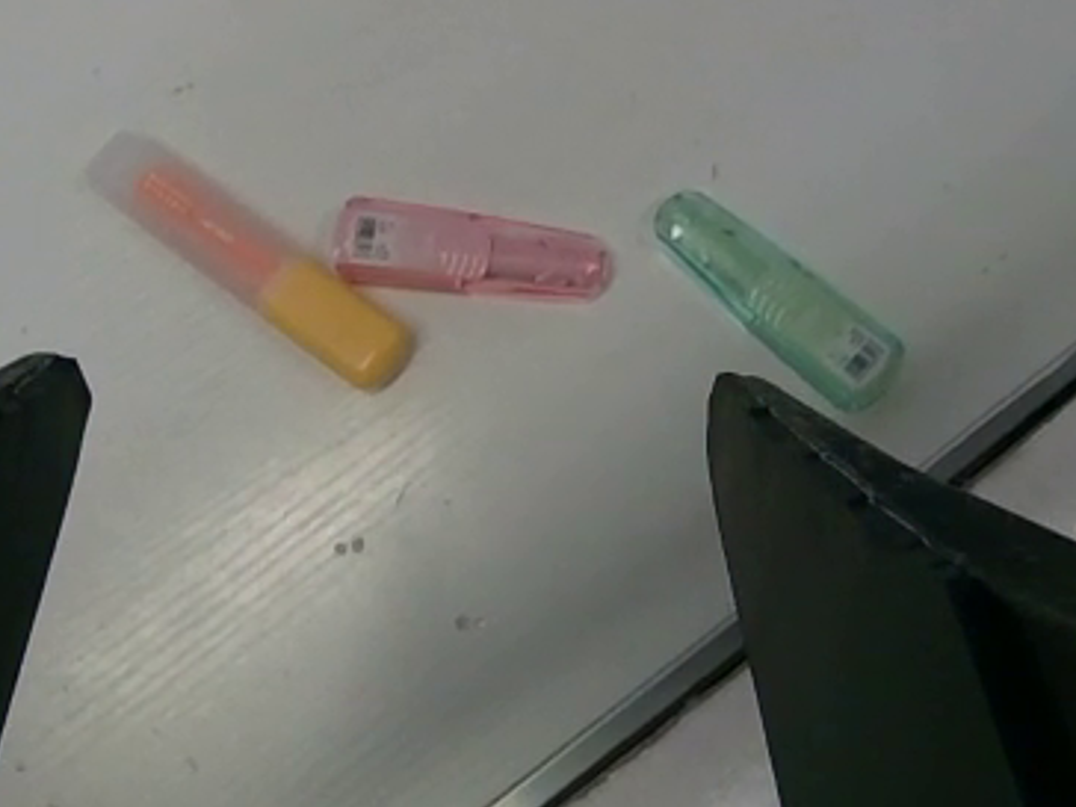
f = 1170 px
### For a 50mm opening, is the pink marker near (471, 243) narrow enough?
yes

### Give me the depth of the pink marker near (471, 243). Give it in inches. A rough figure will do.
14in

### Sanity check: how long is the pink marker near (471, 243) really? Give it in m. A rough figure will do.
0.09m

